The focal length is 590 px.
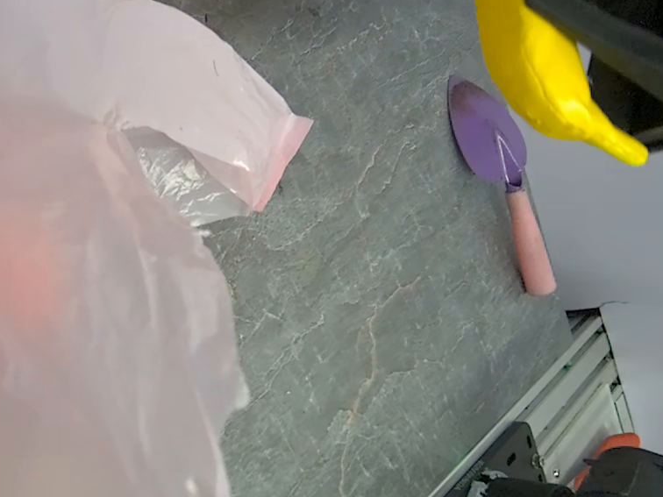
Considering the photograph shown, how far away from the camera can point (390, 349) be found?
0.470 metres

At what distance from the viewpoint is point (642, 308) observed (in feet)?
2.374

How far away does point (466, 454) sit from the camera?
52.0cm

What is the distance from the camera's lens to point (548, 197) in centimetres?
72.5

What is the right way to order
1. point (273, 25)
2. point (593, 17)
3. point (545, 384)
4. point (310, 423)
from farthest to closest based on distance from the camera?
1. point (545, 384)
2. point (273, 25)
3. point (310, 423)
4. point (593, 17)

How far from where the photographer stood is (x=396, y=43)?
542 millimetres

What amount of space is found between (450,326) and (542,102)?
0.993 ft

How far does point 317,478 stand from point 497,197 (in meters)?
0.340

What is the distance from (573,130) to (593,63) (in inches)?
1.28

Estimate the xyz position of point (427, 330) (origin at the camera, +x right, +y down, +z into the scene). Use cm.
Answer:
(7.1, 6.3, 50.6)

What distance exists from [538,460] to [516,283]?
153mm

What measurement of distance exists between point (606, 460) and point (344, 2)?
36.4cm

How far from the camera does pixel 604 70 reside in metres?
0.269

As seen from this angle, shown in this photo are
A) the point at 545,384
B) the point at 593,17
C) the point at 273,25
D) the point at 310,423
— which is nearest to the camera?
the point at 593,17

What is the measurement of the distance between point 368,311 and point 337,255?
1.91 inches

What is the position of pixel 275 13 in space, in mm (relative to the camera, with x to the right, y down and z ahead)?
(-43, -157, 433)

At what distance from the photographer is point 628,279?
0.719 m

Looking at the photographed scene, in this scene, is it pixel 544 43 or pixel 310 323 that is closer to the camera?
pixel 544 43

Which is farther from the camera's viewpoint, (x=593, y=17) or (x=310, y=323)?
(x=310, y=323)

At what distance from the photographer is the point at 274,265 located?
394mm

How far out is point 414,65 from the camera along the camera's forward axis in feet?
1.827

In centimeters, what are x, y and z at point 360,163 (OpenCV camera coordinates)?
(1.8, -6.1, 47.9)

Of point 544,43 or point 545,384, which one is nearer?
point 544,43
